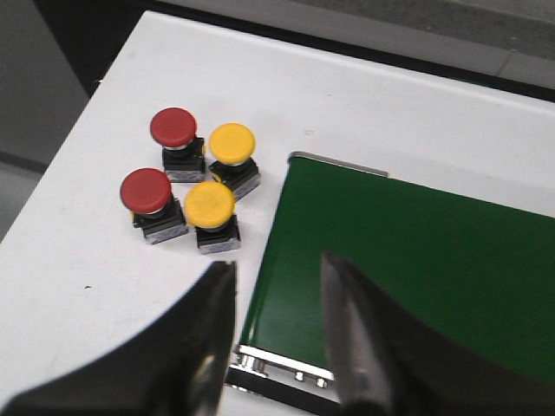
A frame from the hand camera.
**Question:** Hey, how wide's the red button seen at <145, 191> in inches?
**Answer:** 1.5 in

**Question:** how wide is the yellow button seen at <231, 143>, more than 0.85 in?
**Answer:** yes

**Question:** what's the real distance the red button seen at <145, 191> to the yellow button seen at <231, 143>
Use inches.
**Answer:** 3.0 in

